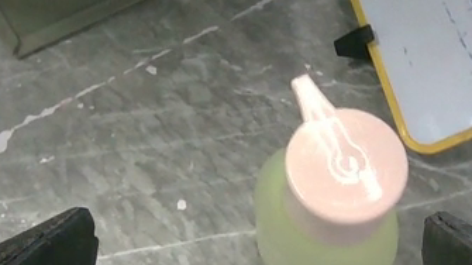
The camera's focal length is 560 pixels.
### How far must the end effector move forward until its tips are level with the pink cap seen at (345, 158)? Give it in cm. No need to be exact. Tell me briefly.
Something like 5 cm.

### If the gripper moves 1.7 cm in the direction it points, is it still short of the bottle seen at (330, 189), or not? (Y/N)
Y

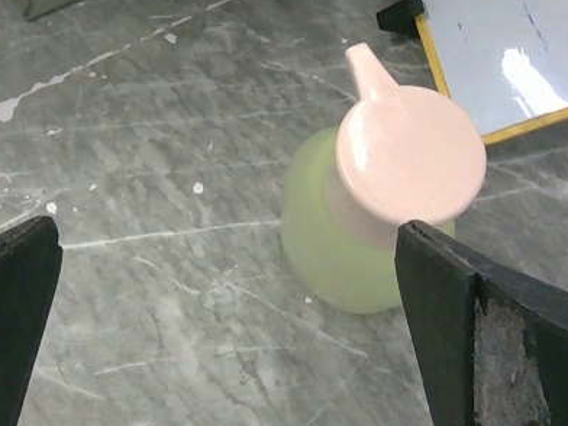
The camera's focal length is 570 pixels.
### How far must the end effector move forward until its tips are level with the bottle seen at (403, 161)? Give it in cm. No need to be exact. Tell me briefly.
Something like 3 cm.

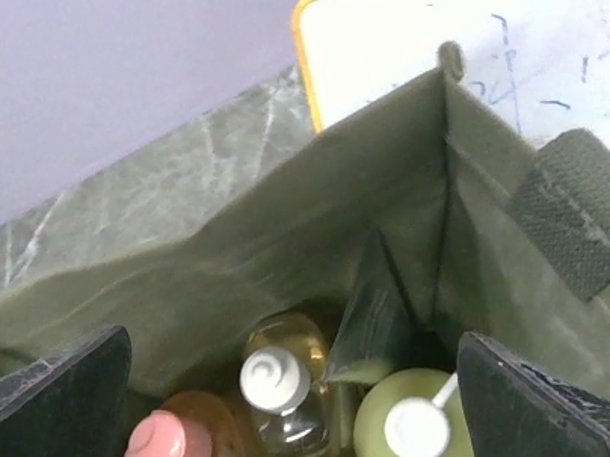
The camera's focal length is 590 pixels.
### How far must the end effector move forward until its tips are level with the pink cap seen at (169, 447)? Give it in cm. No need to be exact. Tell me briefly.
Something like 3 cm.

